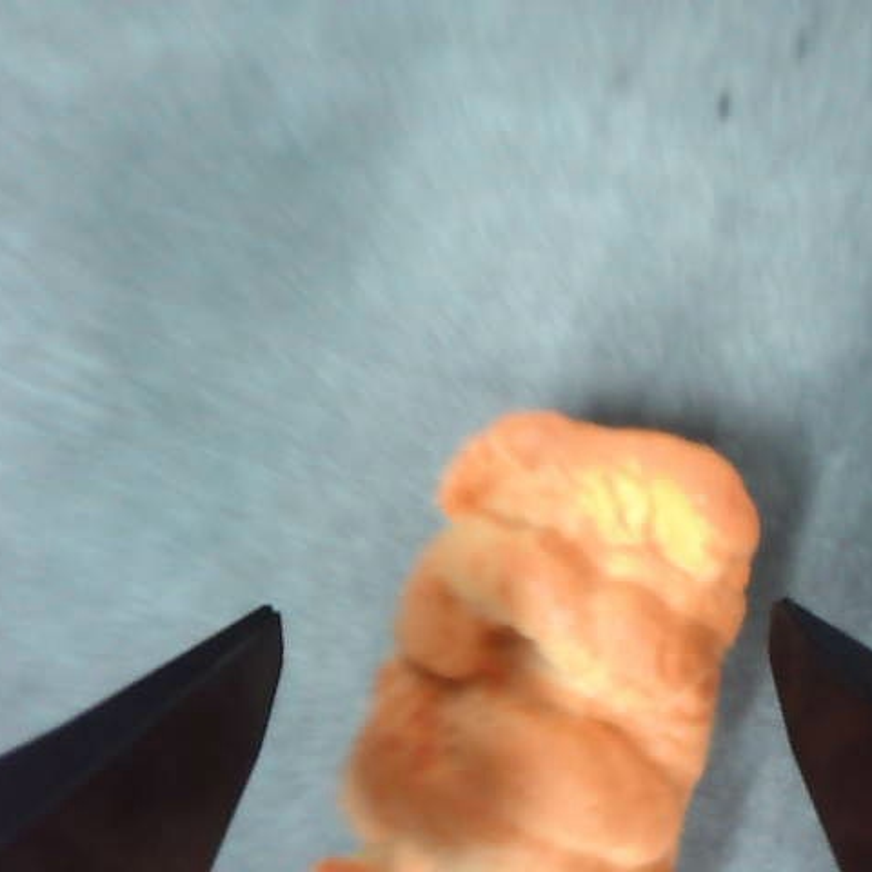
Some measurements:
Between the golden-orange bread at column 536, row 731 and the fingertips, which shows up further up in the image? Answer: the fingertips
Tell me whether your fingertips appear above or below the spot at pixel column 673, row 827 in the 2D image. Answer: above
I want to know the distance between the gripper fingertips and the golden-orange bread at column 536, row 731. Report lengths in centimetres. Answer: 1.4 cm
